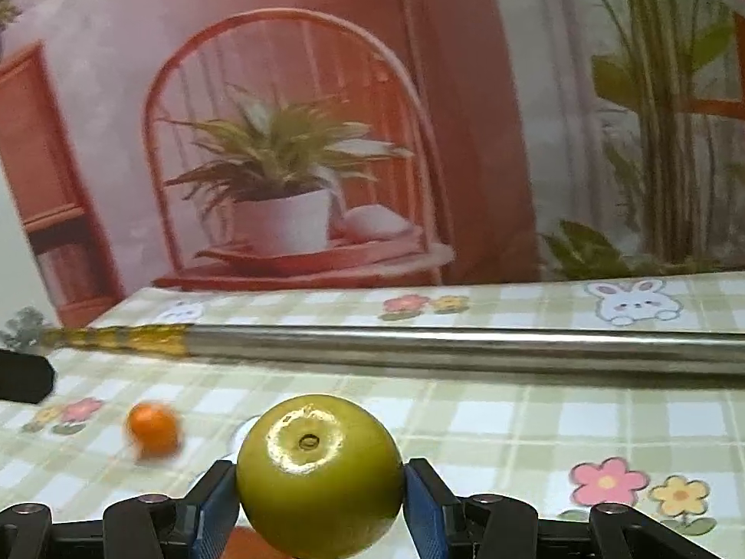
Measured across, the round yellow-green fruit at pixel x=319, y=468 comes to 4.1 centimetres.
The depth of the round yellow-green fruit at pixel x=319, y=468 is 12.6 centimetres.
